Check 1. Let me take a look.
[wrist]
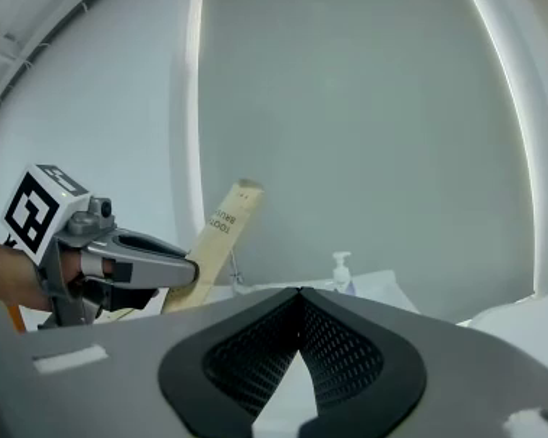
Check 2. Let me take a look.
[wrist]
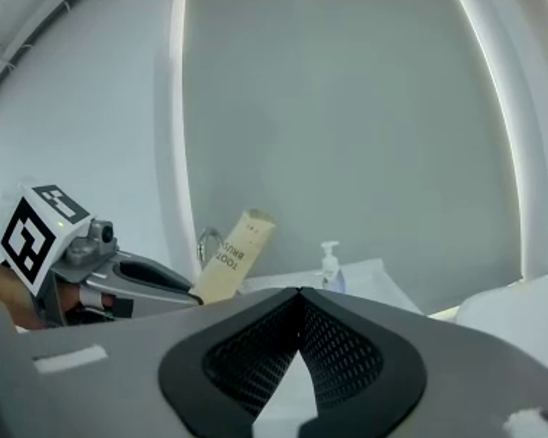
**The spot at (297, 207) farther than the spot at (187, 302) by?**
68.6 cm

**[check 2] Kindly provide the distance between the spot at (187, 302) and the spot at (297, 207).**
71.8 cm

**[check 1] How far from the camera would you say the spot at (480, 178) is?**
67.1 cm

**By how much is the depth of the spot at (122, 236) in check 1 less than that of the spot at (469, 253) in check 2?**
54.3 cm

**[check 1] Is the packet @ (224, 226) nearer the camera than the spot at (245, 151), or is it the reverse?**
The packet @ (224, 226)

